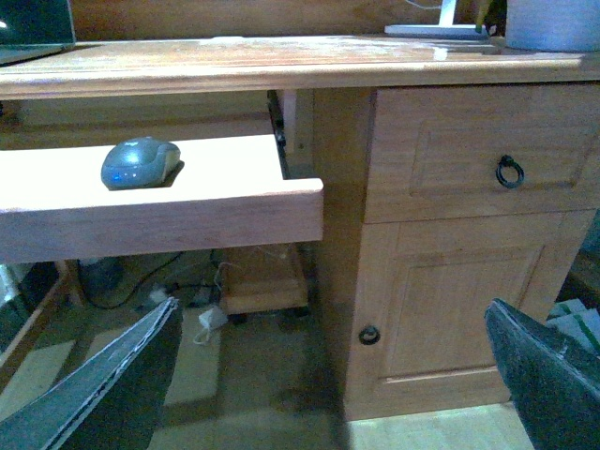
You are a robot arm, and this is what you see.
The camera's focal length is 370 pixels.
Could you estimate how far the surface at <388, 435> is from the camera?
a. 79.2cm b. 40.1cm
a.
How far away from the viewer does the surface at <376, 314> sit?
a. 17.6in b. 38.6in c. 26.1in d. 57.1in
c.
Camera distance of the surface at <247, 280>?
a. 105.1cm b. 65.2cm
a.
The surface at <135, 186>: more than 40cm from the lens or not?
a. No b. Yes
a.
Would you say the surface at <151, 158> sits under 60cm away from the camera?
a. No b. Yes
b.
